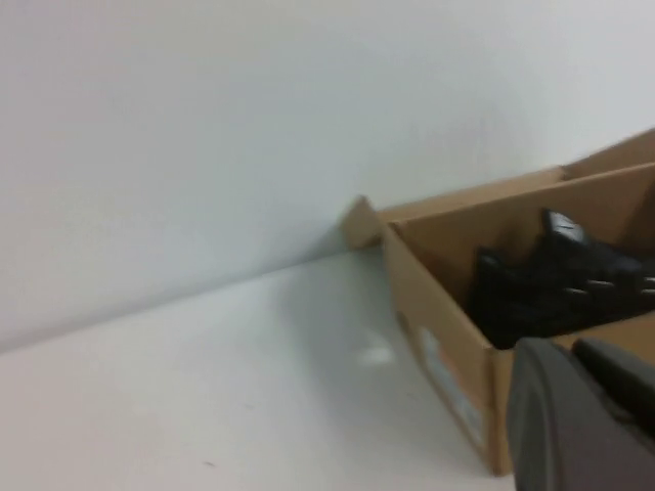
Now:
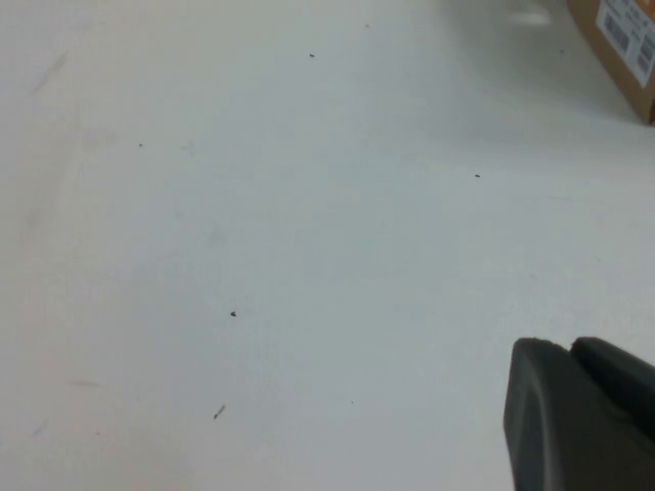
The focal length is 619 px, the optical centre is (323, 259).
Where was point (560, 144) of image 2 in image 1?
out of view
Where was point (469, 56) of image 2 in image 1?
[334, 424]
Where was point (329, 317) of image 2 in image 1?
out of view
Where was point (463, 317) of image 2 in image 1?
out of view
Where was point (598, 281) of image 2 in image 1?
out of view
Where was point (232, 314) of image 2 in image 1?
out of view
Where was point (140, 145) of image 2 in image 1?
out of view
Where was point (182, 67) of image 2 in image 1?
out of view
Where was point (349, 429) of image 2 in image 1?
out of view
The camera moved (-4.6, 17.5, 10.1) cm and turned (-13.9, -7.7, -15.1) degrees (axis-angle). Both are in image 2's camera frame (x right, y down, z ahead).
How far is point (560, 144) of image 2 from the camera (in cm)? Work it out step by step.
Match in image 1: out of view, so can't triangulate
Depth ~ 38.7 cm
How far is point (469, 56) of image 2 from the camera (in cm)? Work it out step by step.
Match in image 1: (334, 424)
Lens distortion: small
With the camera's turn undone = (334, 424) rotated by (13.9, 7.7, 15.1) degrees = (393, 280)
Shift in y = 280 - 56 = 224 px
Pixels from centre = 280 - 259 = 21 px
Depth = (focal length * move down - pixels from centre * move ahead) / shift = (619 * 17.5 - 21 * 10.1) / 224 = (10832.5 - 212.1) / 224 = 10620.4 / 224 = 47.4 cm
